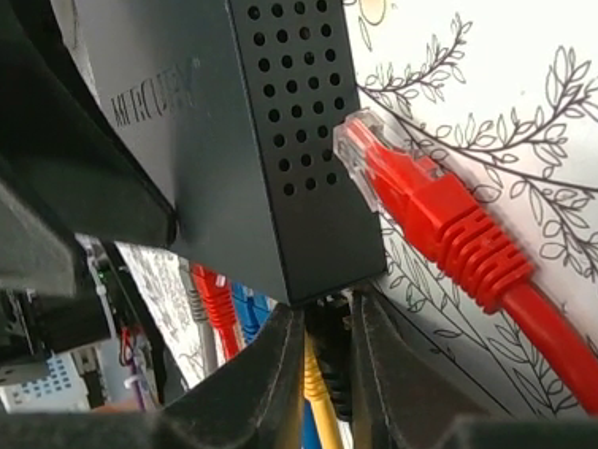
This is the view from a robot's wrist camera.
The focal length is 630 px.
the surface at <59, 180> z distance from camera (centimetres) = 20.2
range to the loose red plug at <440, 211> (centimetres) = 10.1
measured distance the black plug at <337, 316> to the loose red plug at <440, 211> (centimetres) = 5.1
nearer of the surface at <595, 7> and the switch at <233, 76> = surface at <595, 7>
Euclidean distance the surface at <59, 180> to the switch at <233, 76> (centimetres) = 10.1
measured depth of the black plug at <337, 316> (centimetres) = 14.4
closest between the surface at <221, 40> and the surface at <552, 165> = surface at <552, 165>
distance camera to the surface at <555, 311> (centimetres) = 9.5
